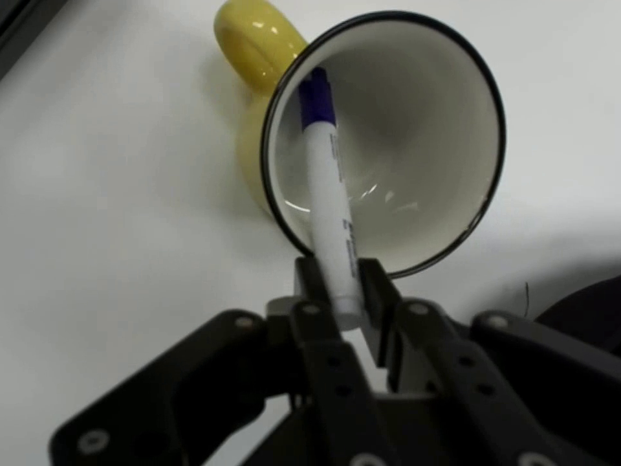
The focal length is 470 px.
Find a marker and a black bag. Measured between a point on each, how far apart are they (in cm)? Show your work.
Marker: pixel (330, 200), depth ≈ 17.0 cm
Black bag: pixel (608, 316), depth ≈ 23.9 cm
Difference across the image ≈ 16.0 cm
Depth difference = 23.9 − 17.0 = 6.9 cm
Straight-line distance = √(difference across the image² + depth difference²) = √(16.0² + 6.9²) = 17.4 cm
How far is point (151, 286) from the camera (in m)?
0.259
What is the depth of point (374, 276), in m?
0.151
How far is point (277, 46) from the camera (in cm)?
18.6
